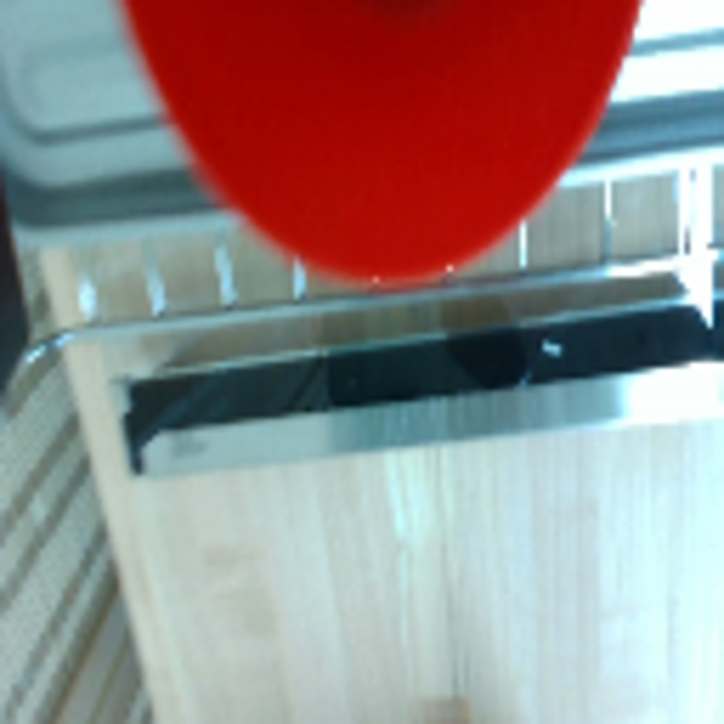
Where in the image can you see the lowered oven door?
[427,381]

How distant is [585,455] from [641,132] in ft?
0.349

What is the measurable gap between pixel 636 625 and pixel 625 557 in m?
0.030

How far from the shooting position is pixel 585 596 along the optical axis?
336mm

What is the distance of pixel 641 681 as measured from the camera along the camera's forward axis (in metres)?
0.348

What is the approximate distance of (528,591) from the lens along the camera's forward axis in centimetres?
34.0

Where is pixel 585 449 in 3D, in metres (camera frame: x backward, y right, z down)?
(-0.312, 0.099, 0.030)

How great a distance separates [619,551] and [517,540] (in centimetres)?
4.6

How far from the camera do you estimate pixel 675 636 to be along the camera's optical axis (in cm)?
33.6

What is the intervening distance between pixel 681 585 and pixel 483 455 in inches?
4.06

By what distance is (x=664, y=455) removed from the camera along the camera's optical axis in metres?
0.307

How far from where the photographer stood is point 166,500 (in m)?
0.357

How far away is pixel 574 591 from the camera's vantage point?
33.6 cm

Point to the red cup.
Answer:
(370, 115)

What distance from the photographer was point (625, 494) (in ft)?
1.036

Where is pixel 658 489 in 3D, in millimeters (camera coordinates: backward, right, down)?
(-312, 131, 43)
